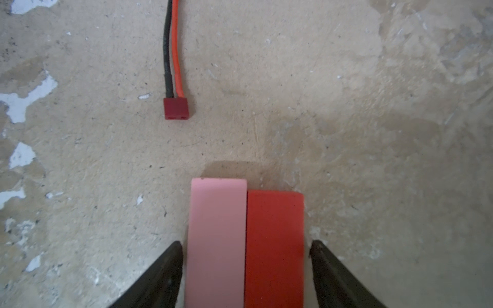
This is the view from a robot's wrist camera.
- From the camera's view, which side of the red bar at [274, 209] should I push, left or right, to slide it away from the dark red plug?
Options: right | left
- left
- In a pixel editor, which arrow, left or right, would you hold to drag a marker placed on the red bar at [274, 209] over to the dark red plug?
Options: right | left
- left
